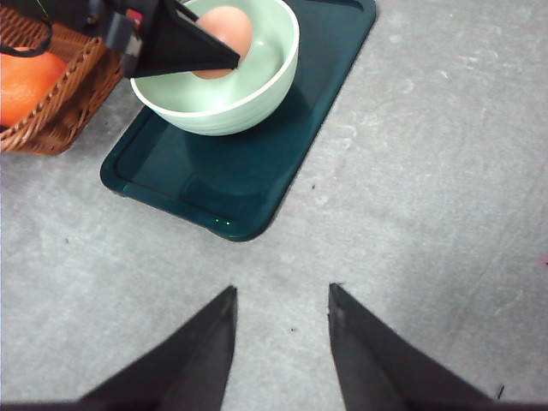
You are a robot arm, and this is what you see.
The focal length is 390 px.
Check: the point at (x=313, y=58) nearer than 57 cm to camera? Yes
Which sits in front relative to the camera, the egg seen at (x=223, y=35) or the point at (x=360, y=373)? The closer one is the point at (x=360, y=373).
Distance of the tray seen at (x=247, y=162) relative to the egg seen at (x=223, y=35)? Approximately 9.7 cm.
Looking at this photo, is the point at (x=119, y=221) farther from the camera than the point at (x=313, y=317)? Yes
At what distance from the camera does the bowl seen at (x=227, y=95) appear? 34.2 cm, roughly.
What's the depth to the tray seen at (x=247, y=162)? It's 31.5 cm away.
